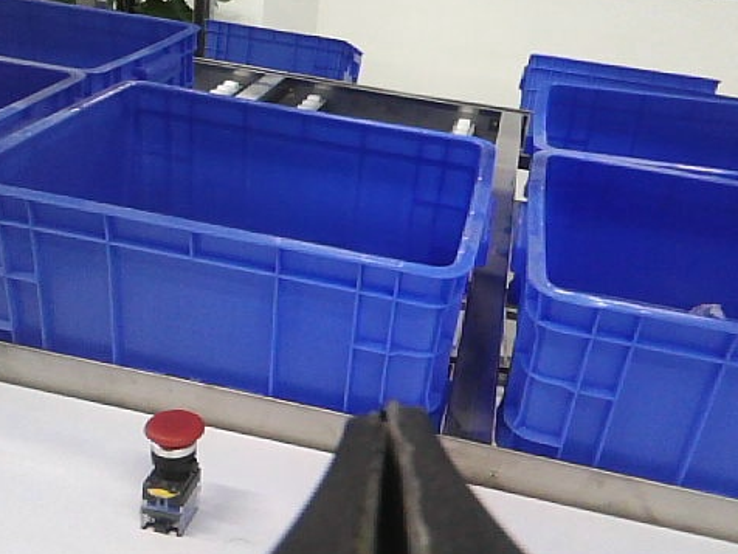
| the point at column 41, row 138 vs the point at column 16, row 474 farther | the point at column 41, row 138 |
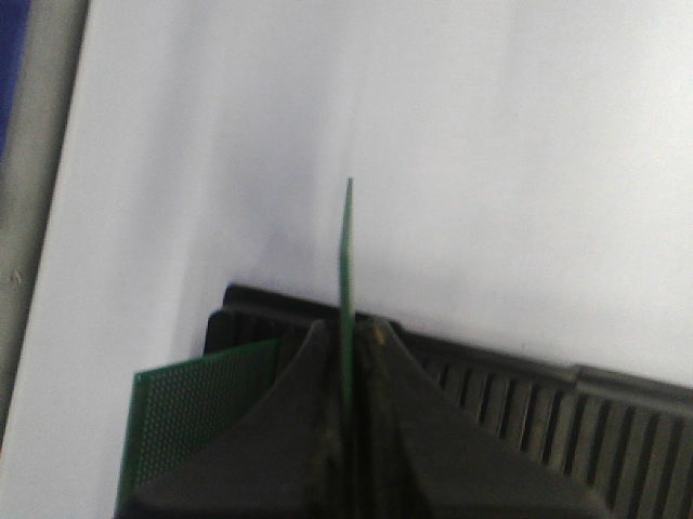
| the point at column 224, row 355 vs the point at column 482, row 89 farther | the point at column 482, row 89 |
